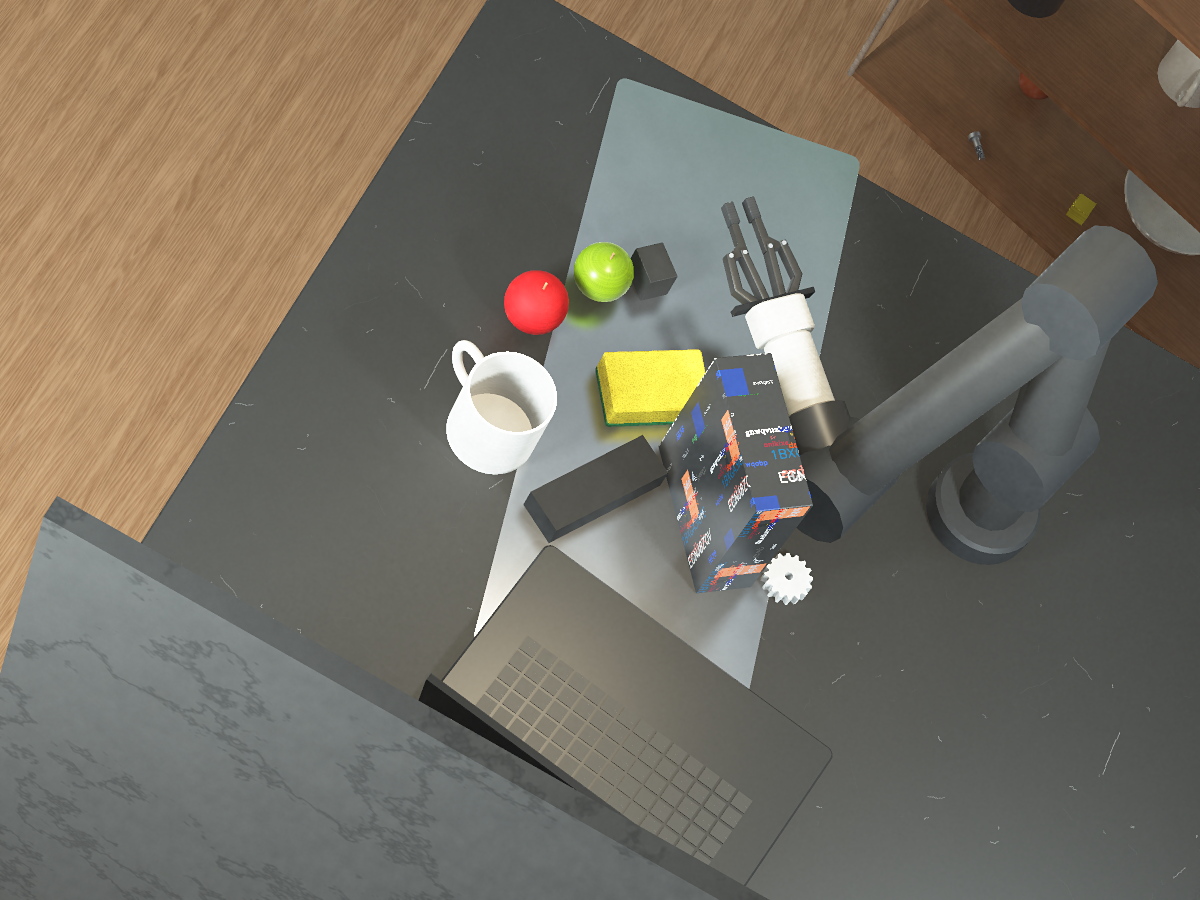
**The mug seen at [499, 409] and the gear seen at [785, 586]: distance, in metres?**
0.33 m

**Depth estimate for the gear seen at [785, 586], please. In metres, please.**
It's 3.20 m away.

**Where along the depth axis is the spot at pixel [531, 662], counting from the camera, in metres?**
Approximately 3.10 m.

